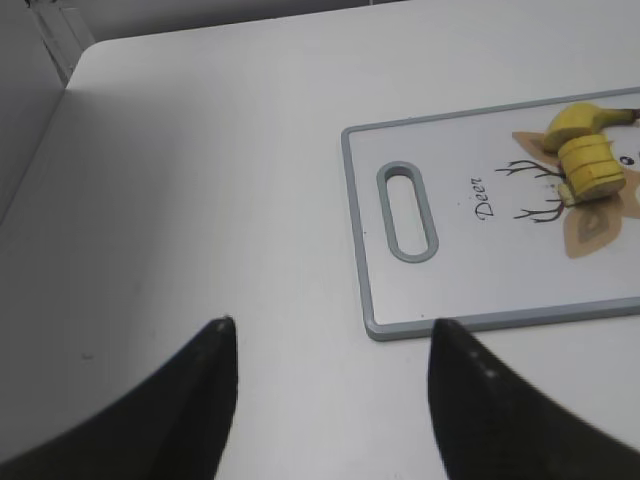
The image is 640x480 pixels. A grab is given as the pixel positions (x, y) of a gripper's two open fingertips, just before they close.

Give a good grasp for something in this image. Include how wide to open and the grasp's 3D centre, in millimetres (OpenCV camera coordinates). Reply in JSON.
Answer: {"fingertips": [[537, 190], [633, 171]], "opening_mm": 79, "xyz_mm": [218, -35, 407]}

